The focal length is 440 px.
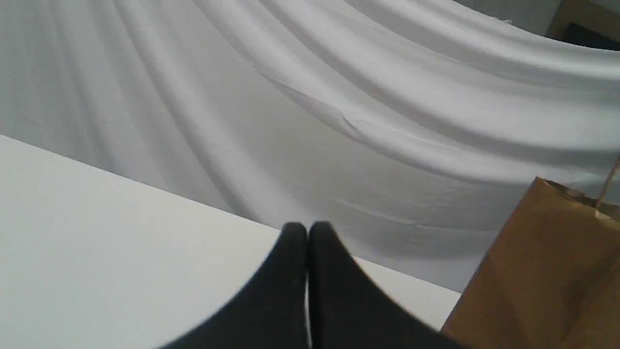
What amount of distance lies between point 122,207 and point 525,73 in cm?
114.4

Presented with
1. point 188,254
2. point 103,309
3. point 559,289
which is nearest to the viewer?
point 559,289

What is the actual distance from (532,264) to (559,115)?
1185 millimetres

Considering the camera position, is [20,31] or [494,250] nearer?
[494,250]

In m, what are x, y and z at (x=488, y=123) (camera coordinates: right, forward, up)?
(0.538, 1.288, 0.076)

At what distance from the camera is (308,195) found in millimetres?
1316

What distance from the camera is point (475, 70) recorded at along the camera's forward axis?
4.157 ft

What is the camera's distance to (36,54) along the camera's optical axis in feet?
3.832

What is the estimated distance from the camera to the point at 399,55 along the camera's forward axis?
1243 mm

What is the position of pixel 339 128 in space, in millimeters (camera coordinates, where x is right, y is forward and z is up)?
(98, 1247, 60)

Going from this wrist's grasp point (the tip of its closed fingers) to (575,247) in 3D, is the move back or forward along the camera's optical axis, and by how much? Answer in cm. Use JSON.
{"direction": "forward", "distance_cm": 17.7}

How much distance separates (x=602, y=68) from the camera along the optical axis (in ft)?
4.183

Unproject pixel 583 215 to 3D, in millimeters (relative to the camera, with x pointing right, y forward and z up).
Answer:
(188, 297, -45)

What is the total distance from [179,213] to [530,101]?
1.087m

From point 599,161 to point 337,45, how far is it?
0.907 meters

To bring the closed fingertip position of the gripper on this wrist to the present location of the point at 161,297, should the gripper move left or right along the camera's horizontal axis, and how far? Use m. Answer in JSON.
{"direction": "left", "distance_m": 0.160}

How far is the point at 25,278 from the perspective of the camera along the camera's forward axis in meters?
0.438

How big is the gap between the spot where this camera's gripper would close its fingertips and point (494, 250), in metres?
0.256

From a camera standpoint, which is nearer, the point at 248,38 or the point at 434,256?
the point at 248,38

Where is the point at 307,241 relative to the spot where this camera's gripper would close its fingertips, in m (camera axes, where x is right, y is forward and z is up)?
(-0.001, -0.017, 0.007)

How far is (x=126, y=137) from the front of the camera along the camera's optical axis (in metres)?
1.243

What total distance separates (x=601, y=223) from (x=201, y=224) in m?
0.518

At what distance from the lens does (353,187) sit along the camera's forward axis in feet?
4.299

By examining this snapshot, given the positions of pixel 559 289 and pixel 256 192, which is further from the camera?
pixel 256 192

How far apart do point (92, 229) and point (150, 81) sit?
2.369ft

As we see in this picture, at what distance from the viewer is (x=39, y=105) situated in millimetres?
1200

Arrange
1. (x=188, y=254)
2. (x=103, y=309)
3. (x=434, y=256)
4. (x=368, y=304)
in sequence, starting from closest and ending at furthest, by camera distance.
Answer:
(x=368, y=304), (x=103, y=309), (x=188, y=254), (x=434, y=256)
